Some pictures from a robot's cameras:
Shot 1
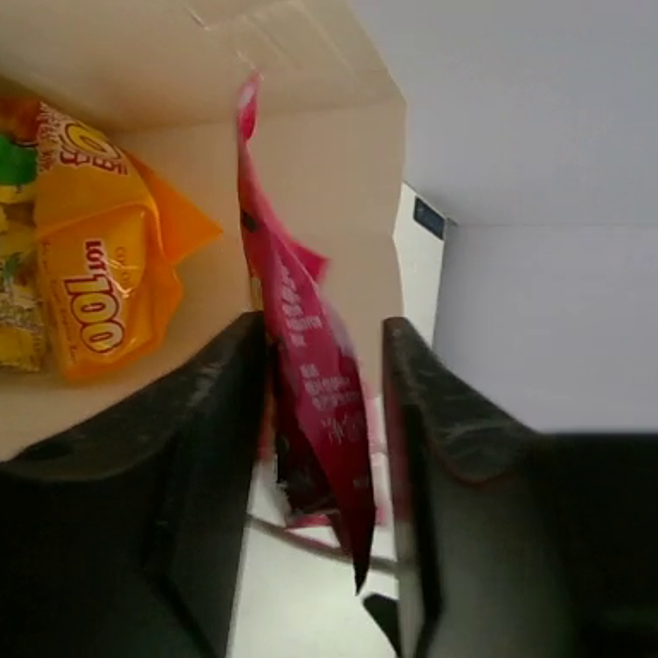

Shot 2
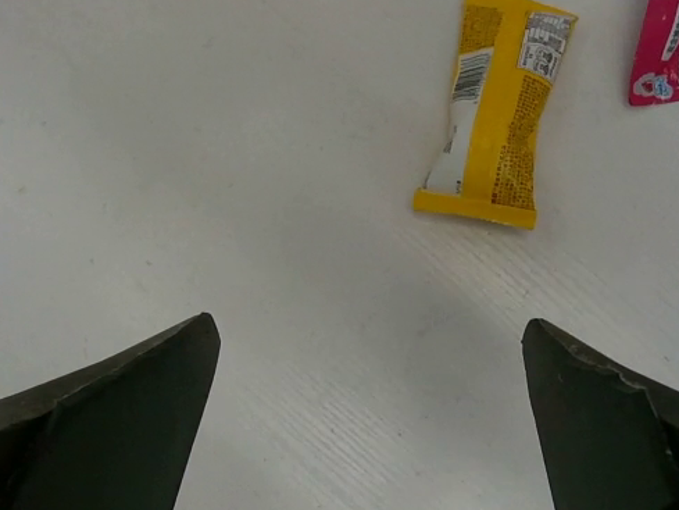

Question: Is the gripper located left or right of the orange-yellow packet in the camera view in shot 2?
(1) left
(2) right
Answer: 1

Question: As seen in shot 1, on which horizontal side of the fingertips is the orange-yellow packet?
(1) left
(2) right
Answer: 1

